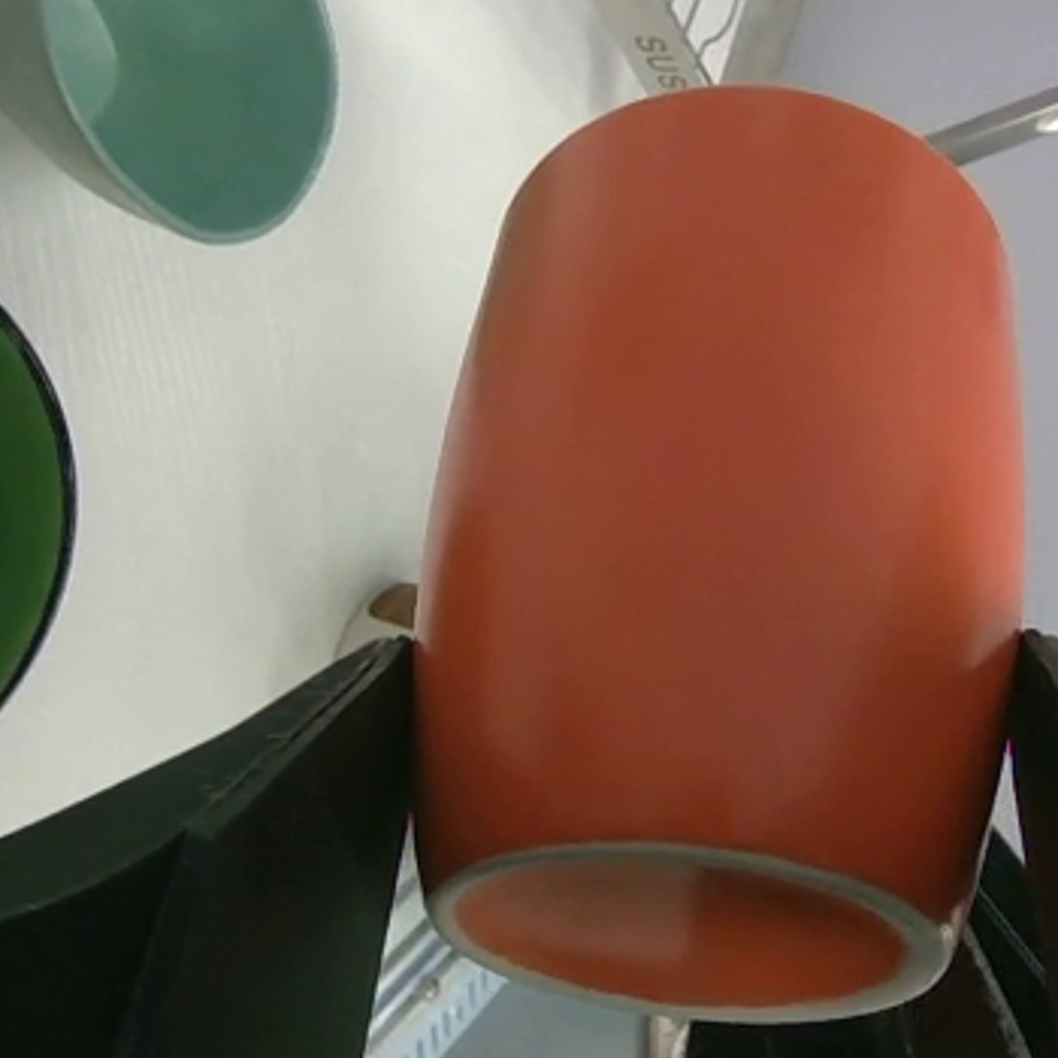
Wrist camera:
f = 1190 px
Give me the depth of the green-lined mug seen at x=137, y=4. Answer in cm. 31.4
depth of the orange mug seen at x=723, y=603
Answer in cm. 11.7
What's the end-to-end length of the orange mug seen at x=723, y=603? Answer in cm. 11.4
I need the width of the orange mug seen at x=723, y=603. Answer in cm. 7.0
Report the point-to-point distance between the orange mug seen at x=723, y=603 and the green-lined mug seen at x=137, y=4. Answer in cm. 28.9
